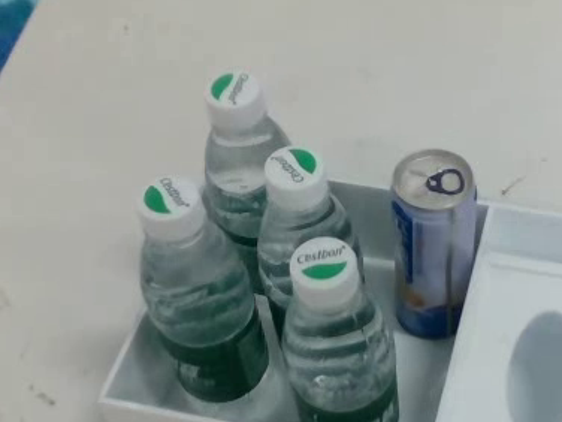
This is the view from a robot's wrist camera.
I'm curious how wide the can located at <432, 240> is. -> 5 cm
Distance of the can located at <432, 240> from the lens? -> 53 cm
